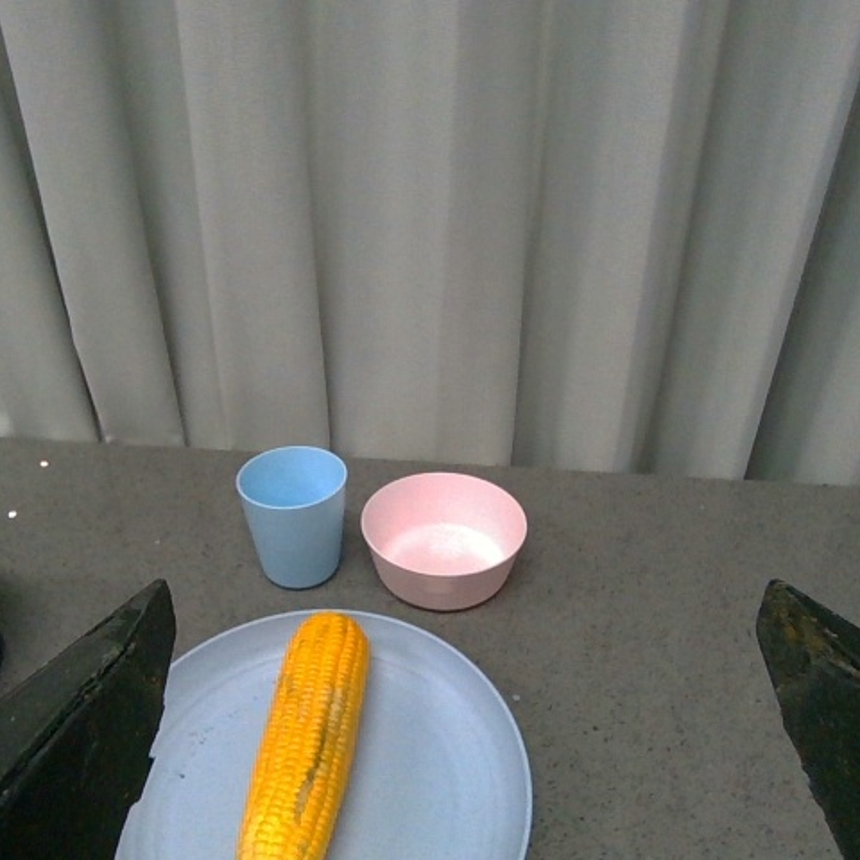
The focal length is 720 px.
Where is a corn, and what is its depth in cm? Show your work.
Pixel: (303, 765)
Opposite edges: (265, 730), (352, 752)
Apparent span = sqrt((352 - 265)^2 + (752 - 730)^2) = 90 px
True span ≈ 4.6 cm
Depth = focal length * true span / apparent span = 720 * 4.6 / 90 = 36.8 cm
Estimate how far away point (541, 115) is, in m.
0.537
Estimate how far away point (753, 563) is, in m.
0.541
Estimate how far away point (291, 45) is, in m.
0.501
